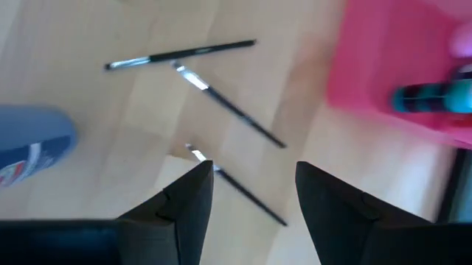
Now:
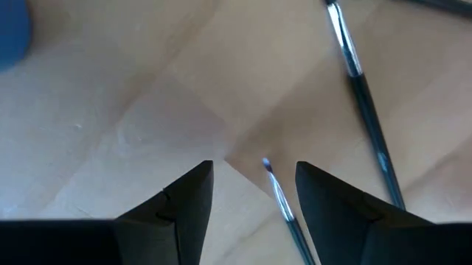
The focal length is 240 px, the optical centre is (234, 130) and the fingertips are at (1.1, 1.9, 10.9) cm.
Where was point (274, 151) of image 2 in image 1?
[191, 138]
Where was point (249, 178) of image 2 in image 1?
[183, 158]
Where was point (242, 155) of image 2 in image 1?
[174, 147]
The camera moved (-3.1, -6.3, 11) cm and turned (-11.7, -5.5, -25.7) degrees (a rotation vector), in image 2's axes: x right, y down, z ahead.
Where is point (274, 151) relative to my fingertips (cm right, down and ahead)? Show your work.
Same point in image 1: (191, 138)
Lens distortion: small
With the camera's turn undone = (191, 138) rotated by (11.7, 5.5, 25.7) degrees = (225, 76)
Shift in y = 76 - 151 = -75 px
Pixels from centre = 76 - 130 = -54 px
Depth = (focal length * move down - pixels from centre * move ahead) / shift = (240 * (-6.3) - (-54) * 11) / (-75) = (-1512 - (-594)) / (-75) = -918 / (-75) = 12.2 cm
Right of the camera = (x - centre x) * depth / focal length = (274 - 234) * 12.2 / 240 = 2.0 cm
Down from the camera = (y - centre y) * depth / focal length = (151 - 130) * 12.2 / 240 = 1.1 cm
Offset = (right, down, depth) - fingertips = (2.0, 1.1, 12.2) - (1.1, 1.9, 10.9) = (0.9, -0.8, 1.3) cm
Between the fingers? maybe
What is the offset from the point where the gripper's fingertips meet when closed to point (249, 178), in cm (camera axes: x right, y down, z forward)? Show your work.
Same point in image 1: (183, 158)
Lens distortion: small
With the camera's turn undone = (183, 158) rotated by (11.7, 5.5, 25.7) degrees = (210, 91)
Shift in y = 91 - 178 = -87 px
Pixels from centre = 91 - 130 = -39 px
Depth = (focal length * move down - pixels from centre * move ahead) / shift = (240 * (-6.3) - (-39) * 11) / (-87) = (-1512 - (-429)) / (-87) = -1083 / (-87) = 12.4 cm
Right of the camera = (x - centre x) * depth / focal length = (249 - 234) * 12.4 / 240 = 0.8 cm
Down from the camera = (y - centre y) * depth / focal length = (178 - 130) * 12.4 / 240 = 2.5 cm
Offset = (right, down, depth) - fingertips = (0.8, 2.5, 12.4) - (1.1, 1.9, 10.9) = (-0.3, 0.6, 1.5) cm
Between the fingers? maybe
